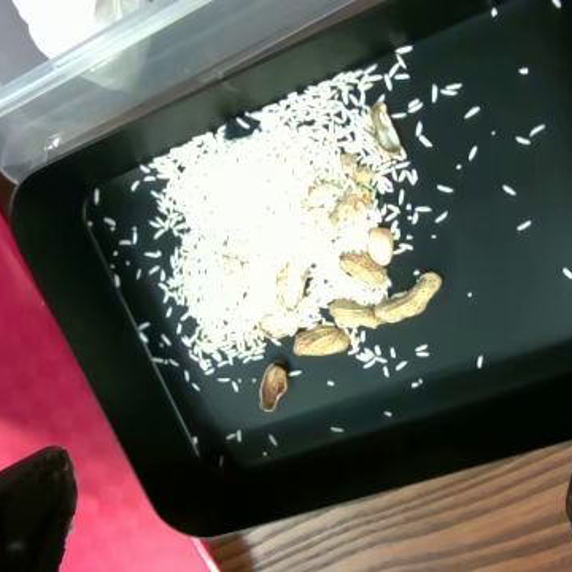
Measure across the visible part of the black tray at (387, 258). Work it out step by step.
Real size ≈ 19.0 cm
Edge pixels: (324, 32), (447, 473)
Apparent size = sqrt((447 - 324)^2 + (473 - 32)^2) = 458 px
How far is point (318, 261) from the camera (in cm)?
24.2
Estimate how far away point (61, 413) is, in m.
0.28
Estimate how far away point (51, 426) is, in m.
0.28
